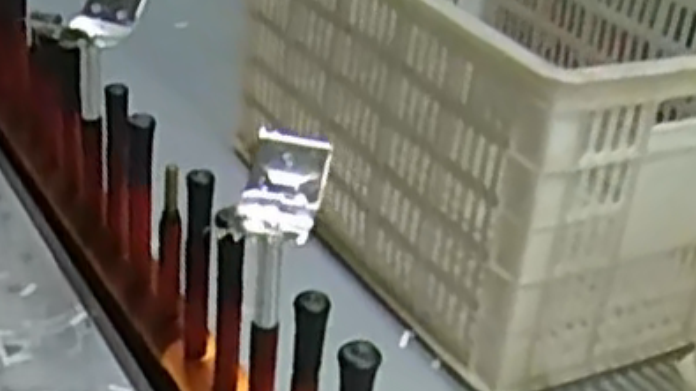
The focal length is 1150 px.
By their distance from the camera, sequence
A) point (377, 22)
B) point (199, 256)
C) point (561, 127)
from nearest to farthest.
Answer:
point (561, 127)
point (199, 256)
point (377, 22)

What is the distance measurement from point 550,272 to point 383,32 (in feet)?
0.789

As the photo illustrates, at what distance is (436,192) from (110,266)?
0.816ft

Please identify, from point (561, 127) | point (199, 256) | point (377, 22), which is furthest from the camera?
point (377, 22)

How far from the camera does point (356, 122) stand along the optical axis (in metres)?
0.976

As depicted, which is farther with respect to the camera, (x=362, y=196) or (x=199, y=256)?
(x=362, y=196)

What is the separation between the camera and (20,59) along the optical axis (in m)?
1.060

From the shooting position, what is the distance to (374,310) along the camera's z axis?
34.50 inches

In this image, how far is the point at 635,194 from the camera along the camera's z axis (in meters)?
0.789

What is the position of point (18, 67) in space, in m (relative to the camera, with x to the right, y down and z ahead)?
(-0.301, -0.117, 1.078)

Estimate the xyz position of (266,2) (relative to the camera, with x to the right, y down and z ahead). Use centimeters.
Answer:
(-7.4, -17.7, 106.4)

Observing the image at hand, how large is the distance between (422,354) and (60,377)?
0.259 metres

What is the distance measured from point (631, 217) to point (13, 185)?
1.702ft

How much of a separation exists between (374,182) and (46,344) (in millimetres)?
277

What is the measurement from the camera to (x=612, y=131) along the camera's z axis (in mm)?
744

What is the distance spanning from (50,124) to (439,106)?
16.73 inches

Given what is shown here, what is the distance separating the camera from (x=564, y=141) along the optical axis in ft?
2.395

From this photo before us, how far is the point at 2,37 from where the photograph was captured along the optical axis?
107.8 centimetres

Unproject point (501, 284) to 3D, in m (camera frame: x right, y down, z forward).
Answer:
(0.107, 0.062, 0.799)

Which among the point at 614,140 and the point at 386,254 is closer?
the point at 614,140

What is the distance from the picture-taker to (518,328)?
31.69 inches

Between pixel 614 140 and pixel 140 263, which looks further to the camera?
pixel 140 263

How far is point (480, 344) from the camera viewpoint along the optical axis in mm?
836
